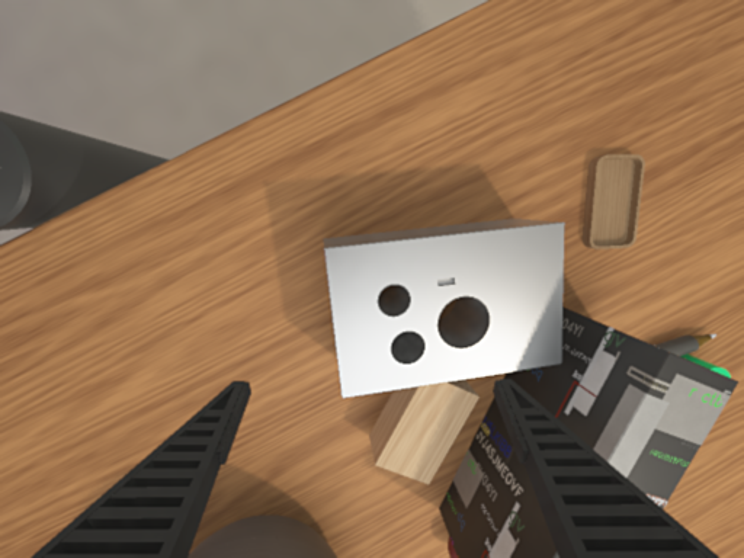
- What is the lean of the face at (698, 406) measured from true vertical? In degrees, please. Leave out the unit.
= 90
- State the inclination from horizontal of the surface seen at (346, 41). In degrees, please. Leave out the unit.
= 0
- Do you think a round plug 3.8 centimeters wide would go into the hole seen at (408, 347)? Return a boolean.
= False
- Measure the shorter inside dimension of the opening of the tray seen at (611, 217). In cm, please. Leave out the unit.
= 4.2
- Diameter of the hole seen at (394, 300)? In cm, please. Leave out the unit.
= 2.4
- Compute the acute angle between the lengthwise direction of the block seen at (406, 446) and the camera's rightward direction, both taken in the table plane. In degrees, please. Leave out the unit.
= 63
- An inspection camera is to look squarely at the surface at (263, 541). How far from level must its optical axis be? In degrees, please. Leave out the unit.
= 11
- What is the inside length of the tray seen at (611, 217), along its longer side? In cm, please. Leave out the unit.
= 7.8
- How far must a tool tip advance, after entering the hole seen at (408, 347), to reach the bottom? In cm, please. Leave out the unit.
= 4.9
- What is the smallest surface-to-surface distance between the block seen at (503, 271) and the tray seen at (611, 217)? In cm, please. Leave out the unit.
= 6.7
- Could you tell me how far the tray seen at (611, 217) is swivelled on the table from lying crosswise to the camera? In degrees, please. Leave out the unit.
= 88
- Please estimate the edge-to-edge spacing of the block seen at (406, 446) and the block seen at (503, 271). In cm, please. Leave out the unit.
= 0.6
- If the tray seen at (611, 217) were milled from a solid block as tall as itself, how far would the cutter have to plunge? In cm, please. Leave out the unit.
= 0.8
